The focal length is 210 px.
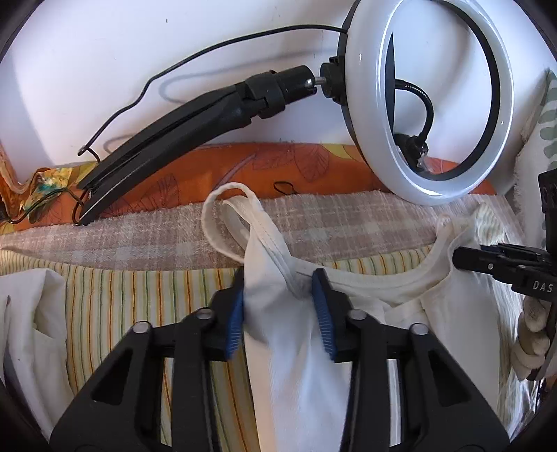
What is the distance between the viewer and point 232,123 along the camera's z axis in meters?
0.119

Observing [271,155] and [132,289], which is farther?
[271,155]

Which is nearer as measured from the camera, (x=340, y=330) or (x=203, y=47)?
(x=340, y=330)

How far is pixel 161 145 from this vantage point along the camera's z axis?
112 millimetres

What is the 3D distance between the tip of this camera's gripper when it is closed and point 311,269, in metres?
0.021

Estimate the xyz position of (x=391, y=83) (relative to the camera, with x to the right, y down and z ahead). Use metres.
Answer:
(0.079, -0.098, 0.115)

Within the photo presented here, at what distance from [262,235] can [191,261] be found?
4.6 centimetres

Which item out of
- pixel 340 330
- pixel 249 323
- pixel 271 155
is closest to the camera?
pixel 340 330

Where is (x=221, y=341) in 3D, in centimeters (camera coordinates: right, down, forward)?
(-2.1, 4.3, 6.7)

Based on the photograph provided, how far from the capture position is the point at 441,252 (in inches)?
5.73

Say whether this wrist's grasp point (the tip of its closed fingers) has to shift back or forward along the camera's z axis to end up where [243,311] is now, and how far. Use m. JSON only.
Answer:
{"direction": "back", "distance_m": 0.036}

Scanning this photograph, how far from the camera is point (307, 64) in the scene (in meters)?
0.135

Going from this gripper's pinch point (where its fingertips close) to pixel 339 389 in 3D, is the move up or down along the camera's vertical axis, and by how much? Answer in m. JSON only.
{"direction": "down", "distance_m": 0.053}

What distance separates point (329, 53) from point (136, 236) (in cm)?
19.6

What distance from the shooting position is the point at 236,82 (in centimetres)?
14.0

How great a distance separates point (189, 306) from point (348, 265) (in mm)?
101

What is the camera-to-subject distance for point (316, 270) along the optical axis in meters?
0.114

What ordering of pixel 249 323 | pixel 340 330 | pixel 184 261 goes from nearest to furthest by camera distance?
1. pixel 340 330
2. pixel 249 323
3. pixel 184 261

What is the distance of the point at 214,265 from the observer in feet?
0.397

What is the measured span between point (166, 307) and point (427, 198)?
0.233 meters

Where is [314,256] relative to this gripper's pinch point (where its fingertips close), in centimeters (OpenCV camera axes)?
(2.2, -1.2, 0.4)

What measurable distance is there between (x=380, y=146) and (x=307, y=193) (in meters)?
0.068

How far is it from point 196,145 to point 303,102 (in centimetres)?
10.5

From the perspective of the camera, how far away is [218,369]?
0.291 feet

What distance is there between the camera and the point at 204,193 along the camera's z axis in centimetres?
15.4

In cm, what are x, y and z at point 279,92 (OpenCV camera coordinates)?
(-0.1, -7.7, 11.2)

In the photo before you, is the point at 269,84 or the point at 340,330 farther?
the point at 269,84
